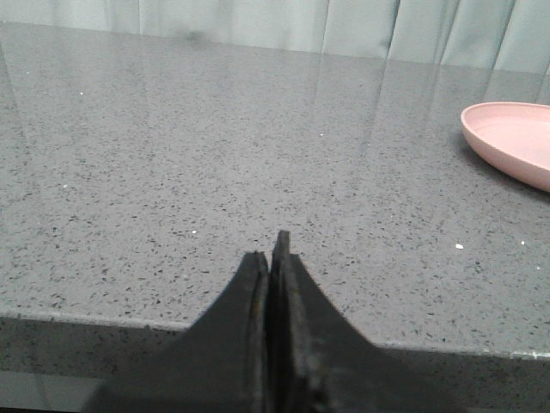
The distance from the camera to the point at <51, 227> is 24 cm.
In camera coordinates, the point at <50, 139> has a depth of 34 cm.
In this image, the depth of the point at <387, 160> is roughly 36 cm.
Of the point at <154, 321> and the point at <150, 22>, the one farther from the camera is the point at <150, 22>.
